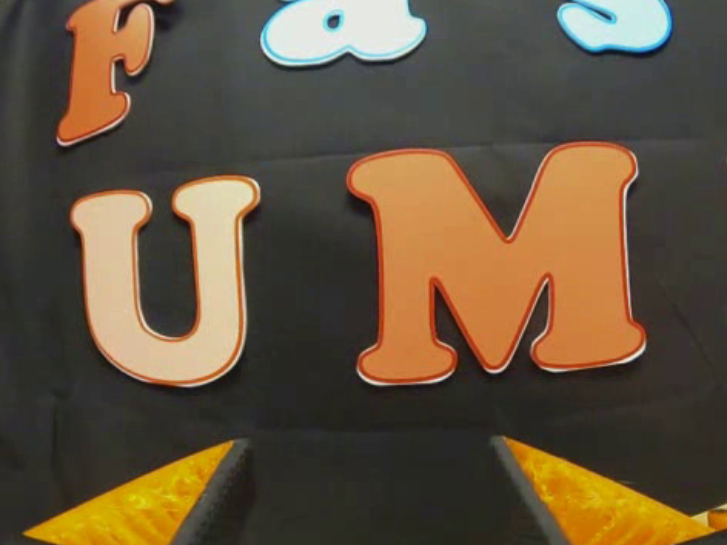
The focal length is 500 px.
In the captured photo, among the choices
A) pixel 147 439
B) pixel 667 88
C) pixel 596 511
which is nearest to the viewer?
pixel 596 511

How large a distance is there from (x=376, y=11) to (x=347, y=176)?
272 millimetres

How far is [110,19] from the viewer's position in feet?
2.076

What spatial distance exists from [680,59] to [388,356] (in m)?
0.621

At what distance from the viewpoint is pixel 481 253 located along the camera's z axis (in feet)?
1.855

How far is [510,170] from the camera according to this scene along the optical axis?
1.848ft

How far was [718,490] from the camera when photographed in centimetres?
59.6

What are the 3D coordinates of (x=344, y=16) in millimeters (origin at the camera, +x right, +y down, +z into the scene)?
(-27, -394, 586)

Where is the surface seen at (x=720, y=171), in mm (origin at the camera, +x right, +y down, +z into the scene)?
(487, -144, 531)

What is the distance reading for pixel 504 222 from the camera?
565 mm

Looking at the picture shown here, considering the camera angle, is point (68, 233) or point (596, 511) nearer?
point (596, 511)

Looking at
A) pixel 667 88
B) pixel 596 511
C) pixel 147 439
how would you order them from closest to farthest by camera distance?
pixel 596 511 → pixel 667 88 → pixel 147 439

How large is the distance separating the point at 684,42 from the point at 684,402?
0.593 m

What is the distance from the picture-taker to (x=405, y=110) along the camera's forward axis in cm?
58.2

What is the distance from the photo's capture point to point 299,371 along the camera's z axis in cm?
60.0

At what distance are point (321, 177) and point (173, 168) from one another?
0.675 feet

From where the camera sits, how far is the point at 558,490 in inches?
4.70

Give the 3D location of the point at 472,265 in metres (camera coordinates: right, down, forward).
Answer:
(0.127, -0.008, 0.567)

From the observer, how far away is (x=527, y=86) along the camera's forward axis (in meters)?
0.567

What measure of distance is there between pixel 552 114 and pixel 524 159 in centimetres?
8.2

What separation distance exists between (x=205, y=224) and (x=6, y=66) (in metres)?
0.573
